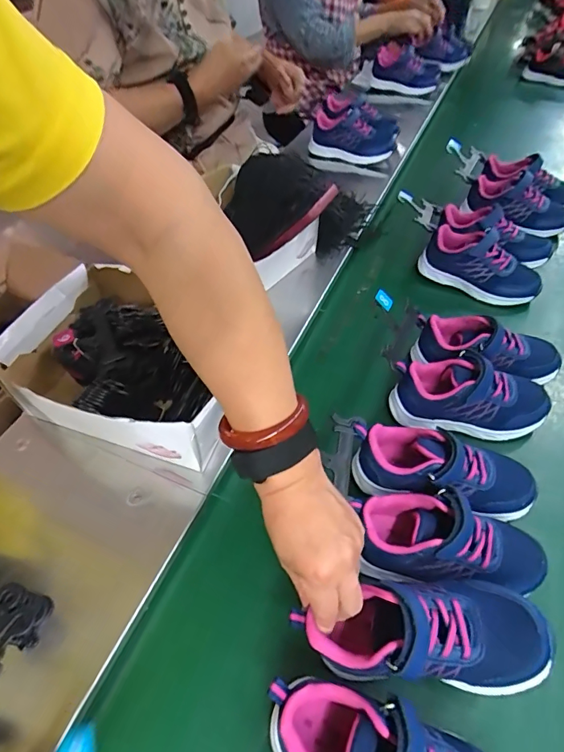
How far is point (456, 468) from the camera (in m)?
0.398
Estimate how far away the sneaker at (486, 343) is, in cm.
53.6
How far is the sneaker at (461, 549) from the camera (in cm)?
39.9
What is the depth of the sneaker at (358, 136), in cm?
87.6
